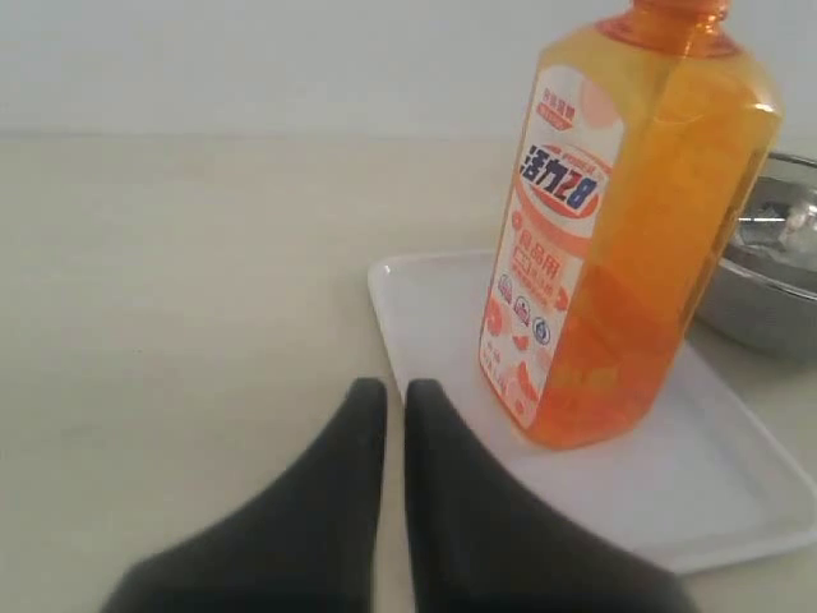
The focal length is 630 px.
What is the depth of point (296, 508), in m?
0.071
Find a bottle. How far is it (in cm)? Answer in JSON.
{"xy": [654, 120], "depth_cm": 23.6}
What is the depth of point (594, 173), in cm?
25.0
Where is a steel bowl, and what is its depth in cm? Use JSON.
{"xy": [758, 300], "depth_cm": 34.7}
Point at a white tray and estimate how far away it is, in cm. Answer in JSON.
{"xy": [698, 491], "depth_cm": 30.4}
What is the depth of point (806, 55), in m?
0.677
